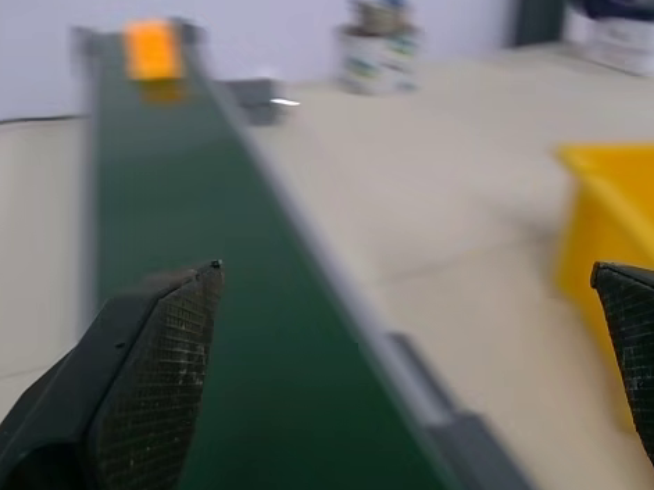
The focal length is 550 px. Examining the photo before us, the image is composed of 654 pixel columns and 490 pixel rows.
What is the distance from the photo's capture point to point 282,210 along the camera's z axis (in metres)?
0.233

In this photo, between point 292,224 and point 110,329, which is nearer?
point 110,329

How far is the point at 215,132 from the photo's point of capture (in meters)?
0.310

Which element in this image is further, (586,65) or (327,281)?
(586,65)

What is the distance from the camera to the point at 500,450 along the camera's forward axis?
0.132 meters

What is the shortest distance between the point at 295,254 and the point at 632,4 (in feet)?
1.932

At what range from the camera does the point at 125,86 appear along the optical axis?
0.389 metres

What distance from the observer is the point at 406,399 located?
14.5 cm

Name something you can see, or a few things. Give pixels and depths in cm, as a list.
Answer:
- block [153, 47]: 43.5 cm

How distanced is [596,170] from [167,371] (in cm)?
22.9

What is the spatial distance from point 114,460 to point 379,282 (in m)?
0.252

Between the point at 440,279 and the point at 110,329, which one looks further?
the point at 440,279

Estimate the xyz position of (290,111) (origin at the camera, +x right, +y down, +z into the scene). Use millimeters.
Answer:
(-35, -133, 546)

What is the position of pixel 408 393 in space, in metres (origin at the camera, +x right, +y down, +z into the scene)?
(0.022, 0.040, 0.147)

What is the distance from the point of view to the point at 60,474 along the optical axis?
0.059m

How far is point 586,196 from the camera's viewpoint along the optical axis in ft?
0.804

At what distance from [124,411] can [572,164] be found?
0.799 ft

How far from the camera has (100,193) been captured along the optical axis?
0.823 feet
